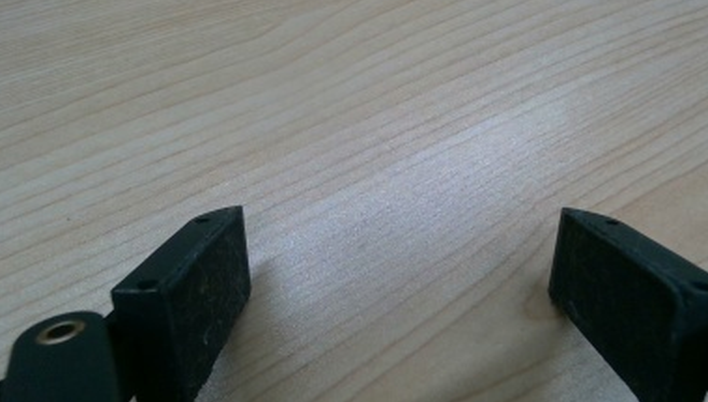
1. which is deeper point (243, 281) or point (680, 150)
Point (680, 150) is the more distant one.
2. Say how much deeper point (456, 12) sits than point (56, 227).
About 4.5 cm further away.
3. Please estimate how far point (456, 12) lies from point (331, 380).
14.0 cm
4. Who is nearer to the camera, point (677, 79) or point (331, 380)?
Point (331, 380), by the look of it.
